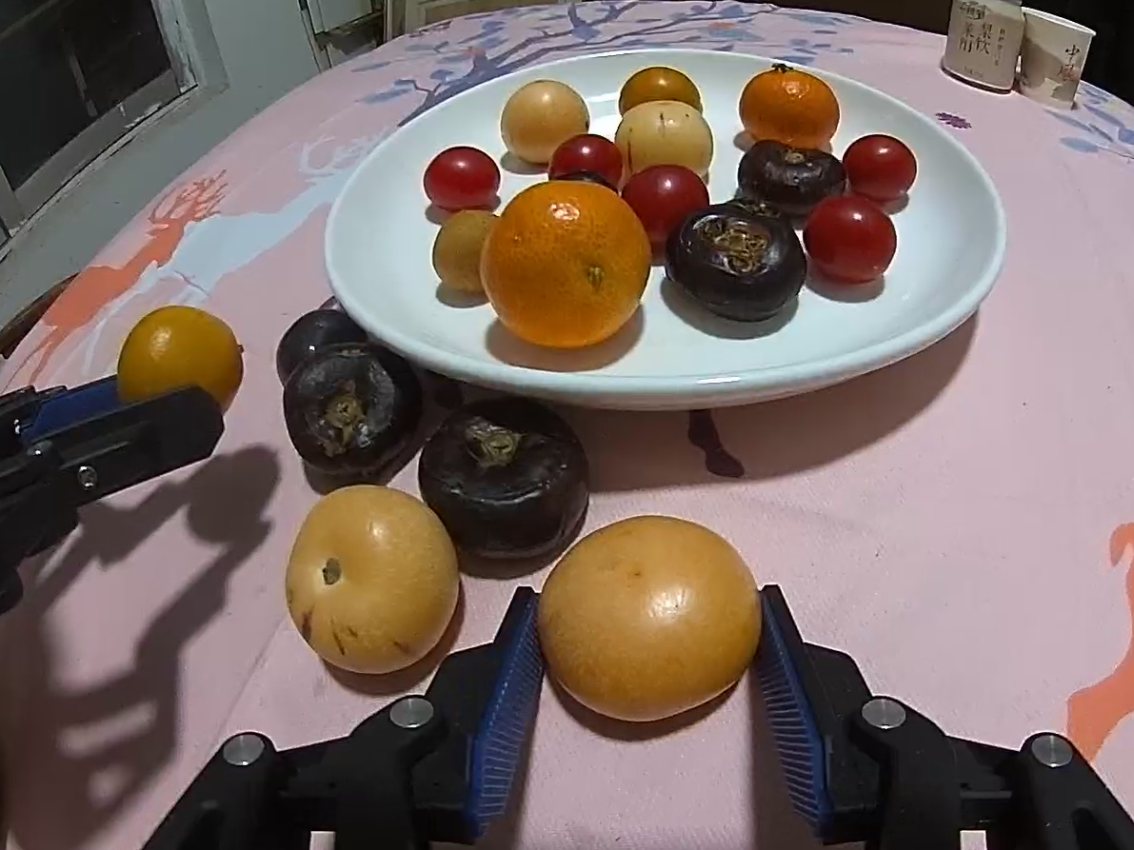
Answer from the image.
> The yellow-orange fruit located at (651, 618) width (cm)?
4.3
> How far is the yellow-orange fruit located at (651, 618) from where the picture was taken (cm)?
10.0
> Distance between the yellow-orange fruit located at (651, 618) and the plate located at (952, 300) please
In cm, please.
11.9
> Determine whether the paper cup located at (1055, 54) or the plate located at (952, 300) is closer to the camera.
plate
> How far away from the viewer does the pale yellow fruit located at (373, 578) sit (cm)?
10.5
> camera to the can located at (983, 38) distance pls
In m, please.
0.329
